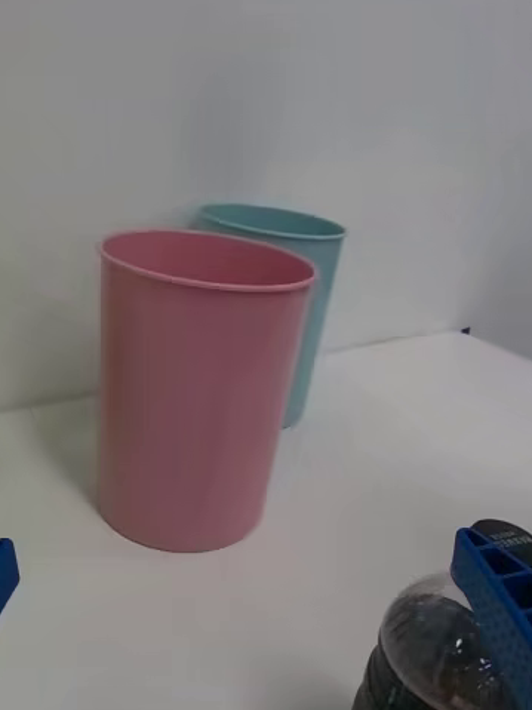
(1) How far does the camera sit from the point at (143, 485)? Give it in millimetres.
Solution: 438 mm
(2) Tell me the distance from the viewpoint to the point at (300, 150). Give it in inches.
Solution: 28.7 in
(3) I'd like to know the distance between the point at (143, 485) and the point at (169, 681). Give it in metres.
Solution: 0.140 m
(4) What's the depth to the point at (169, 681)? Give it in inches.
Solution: 13.8 in
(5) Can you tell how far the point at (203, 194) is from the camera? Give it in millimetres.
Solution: 670 mm
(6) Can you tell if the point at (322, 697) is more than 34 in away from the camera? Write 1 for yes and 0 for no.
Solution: 0
